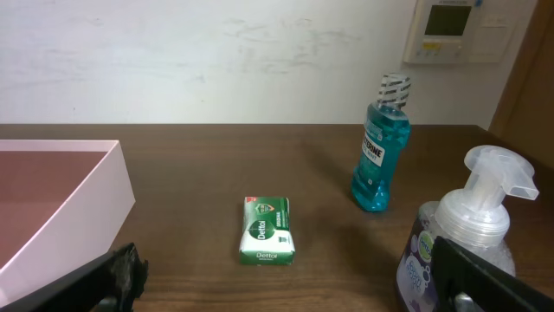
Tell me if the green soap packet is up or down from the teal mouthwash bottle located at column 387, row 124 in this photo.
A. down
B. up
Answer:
A
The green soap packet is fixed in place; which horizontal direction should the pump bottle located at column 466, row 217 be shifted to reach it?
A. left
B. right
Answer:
A
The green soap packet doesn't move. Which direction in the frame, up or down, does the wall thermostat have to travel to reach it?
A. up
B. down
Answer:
B
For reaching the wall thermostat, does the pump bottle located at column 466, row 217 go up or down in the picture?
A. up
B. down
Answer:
A
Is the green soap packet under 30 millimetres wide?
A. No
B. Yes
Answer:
A
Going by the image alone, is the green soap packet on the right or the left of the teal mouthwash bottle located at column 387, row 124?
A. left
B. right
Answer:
A
